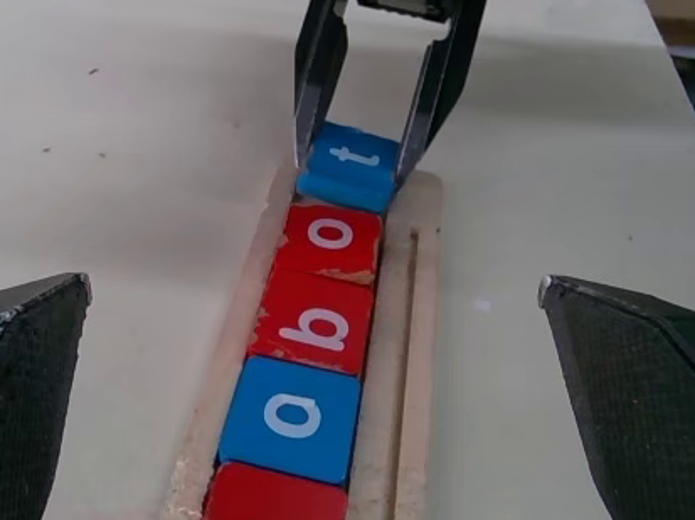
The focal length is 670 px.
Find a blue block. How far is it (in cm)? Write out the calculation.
Pixel: (291, 423)
Endpoints: (230, 407), (354, 432)
Apparent size = √((354 - 230)² + (432 - 407)²) = 126 px
True size ≈ 3.1 cm
Distance = focal length · true size / apparent size = 670 · 3.1 / 126 = 16.5 cm
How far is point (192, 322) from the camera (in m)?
0.199
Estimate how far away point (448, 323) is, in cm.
20.1
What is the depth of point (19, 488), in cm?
7.6
